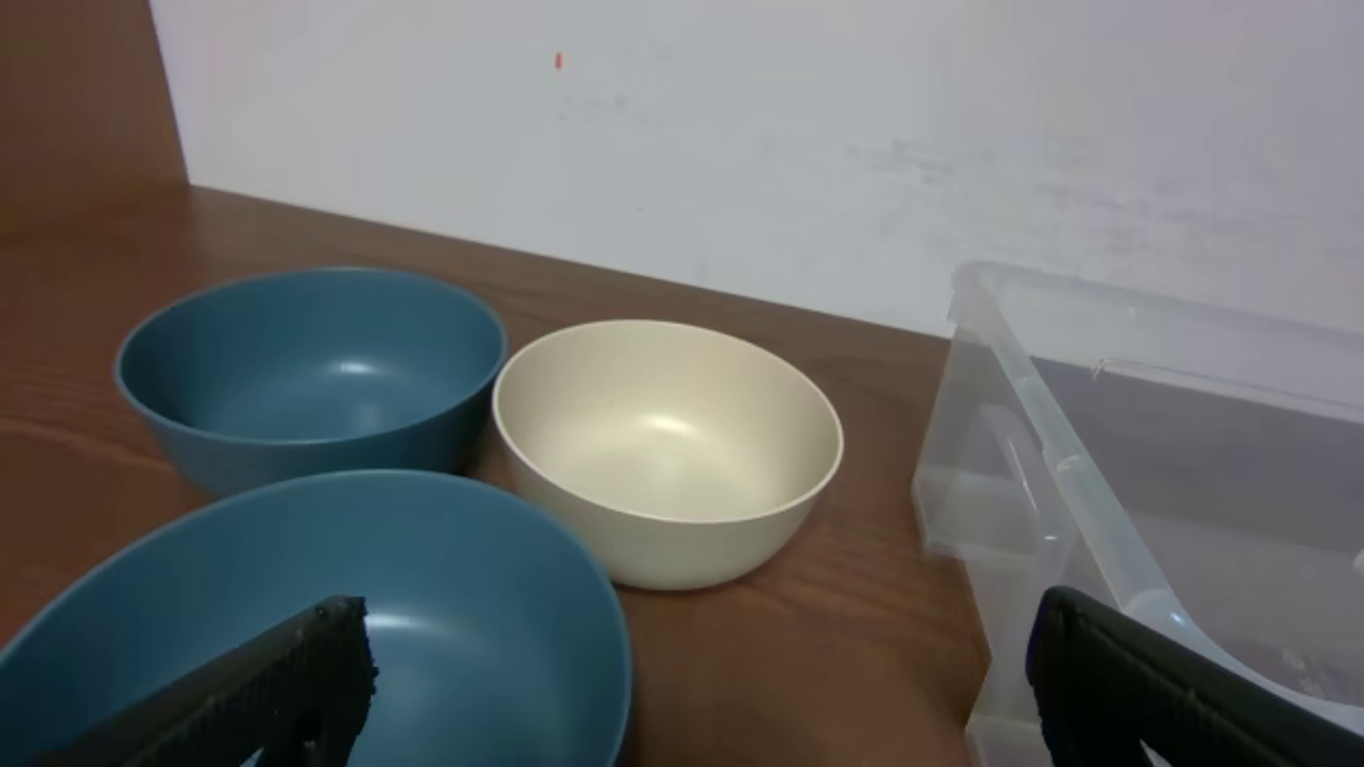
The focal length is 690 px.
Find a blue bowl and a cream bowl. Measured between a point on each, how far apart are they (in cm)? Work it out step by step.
Blue bowl: pixel (495, 625), depth ≈ 26.4 cm
Cream bowl: pixel (670, 429), depth ≈ 41.5 cm
Gap across the image ≈ 9.1 cm
Depth gap = 41.5 - 26.4 = 15.1 cm
Distance = √(gap across the image² + depth gap²) = √(9.1² + 15.1²) = 17.6 cm
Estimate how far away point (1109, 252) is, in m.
0.538
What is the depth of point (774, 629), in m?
0.310
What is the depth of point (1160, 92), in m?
0.476
